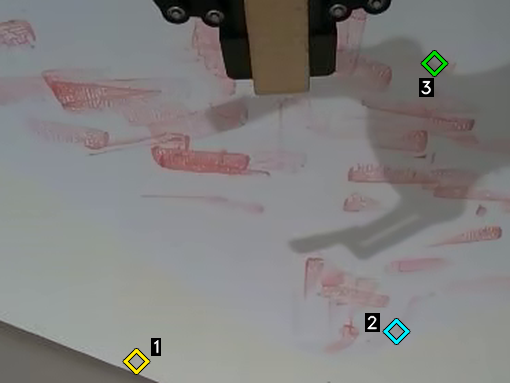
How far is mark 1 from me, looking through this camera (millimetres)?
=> 350 mm.
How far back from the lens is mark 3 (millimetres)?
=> 196 mm.
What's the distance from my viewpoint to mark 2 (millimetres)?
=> 318 mm.
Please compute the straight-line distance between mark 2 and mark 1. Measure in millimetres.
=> 166 mm.
